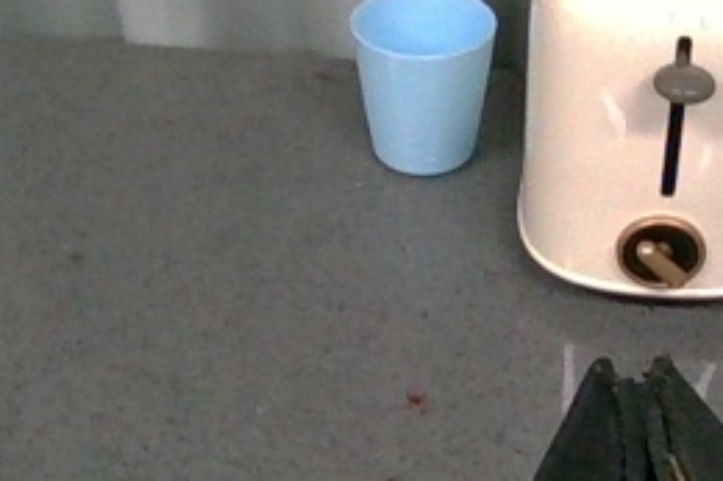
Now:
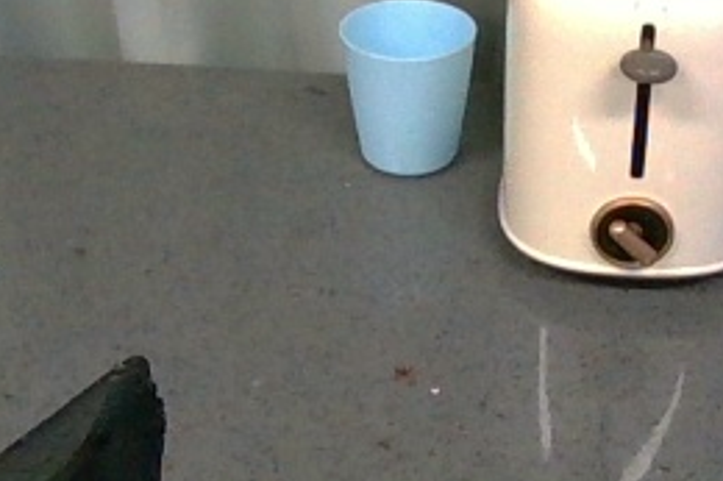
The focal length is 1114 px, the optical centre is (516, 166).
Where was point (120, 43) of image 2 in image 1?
[122, 22]
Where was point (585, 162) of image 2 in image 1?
[612, 178]
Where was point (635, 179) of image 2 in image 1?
[665, 197]
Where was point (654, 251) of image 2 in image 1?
[684, 272]
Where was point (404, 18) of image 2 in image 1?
[419, 10]
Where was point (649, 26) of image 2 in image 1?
[685, 39]
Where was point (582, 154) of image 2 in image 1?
[609, 170]
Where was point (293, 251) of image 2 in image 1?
[300, 260]
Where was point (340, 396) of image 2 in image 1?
[349, 426]
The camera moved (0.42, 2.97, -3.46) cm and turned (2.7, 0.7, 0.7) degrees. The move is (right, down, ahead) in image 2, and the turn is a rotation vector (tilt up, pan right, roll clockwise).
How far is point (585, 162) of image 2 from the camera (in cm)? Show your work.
Same point in image 1: (612, 178)
Lens distortion: small
With the camera's turn undone = (612, 178) rotated by (-2.7, -0.7, -0.7) degrees = (599, 229)
Parallax in y = 229 - 162 = 67 px
Pixels from centre = 229 - 166 = 63 px
Depth = (focal length * move down - pixels from centre * move ahead) / parallax = (1114 * 2.97 - 63 * (-3.46)) / 67 = (3308.58 - (-217.98)) / 67 = 3526.56 / 67 = 52.6 cm
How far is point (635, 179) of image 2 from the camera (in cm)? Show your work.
Same point in image 1: (665, 197)
Lens distortion: small
With the camera's turn undone = (665, 197) rotated by (-2.7, -0.7, -0.7) degrees = (652, 248)
Parallax in y = 248 - 179 = 69 px
Pixels from centre = 248 - 166 = 82 px
Depth = (focal length * move down - pixels from centre * move ahead) / parallax = (1114 * 2.97 - 82 * (-3.46)) / 69 = (3308.58 - (-283.72)) / 69 = 3592.3 / 69 = 52.1 cm
